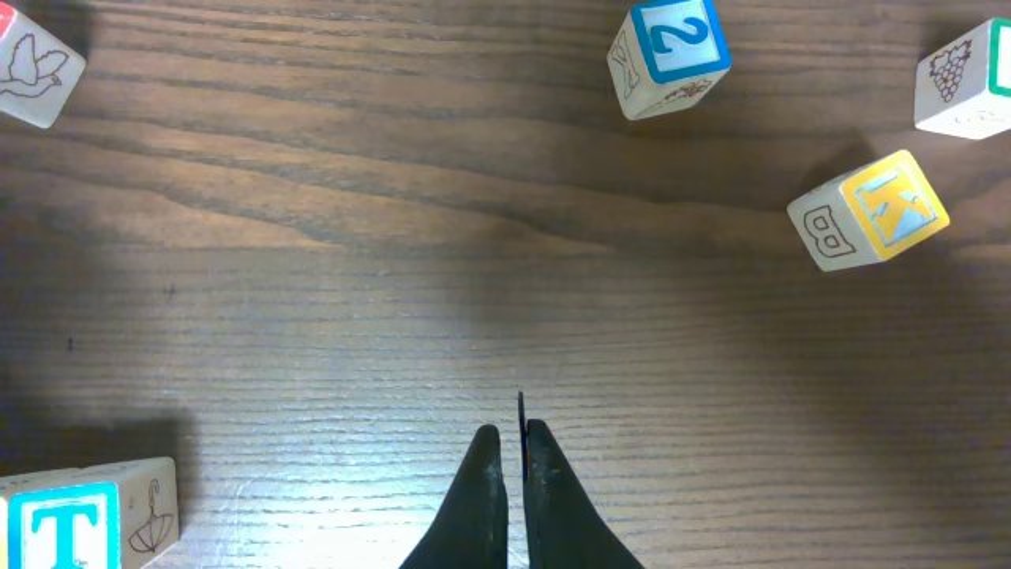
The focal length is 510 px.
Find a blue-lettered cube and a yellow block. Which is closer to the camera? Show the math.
Blue-lettered cube: at (92, 516), depth: about 14.6 cm
Yellow block: at (893, 203), depth: about 17.1 cm
Comparison: 14.6 < 17.1
Closer: blue-lettered cube
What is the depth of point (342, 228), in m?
0.189
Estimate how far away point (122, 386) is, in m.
0.179
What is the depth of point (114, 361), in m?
0.179
